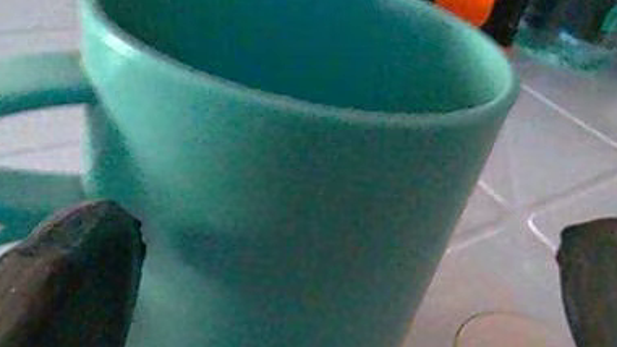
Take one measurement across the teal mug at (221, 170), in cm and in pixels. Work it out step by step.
Physical size ≈ 8.7 cm
Endpoints: (0, 60), (432, 275)
Size in the image = √((432 − 0)² + (275 − 60)²) = 483 px
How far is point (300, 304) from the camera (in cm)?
11.3
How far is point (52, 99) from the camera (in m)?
0.108
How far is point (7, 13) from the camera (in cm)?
31.7
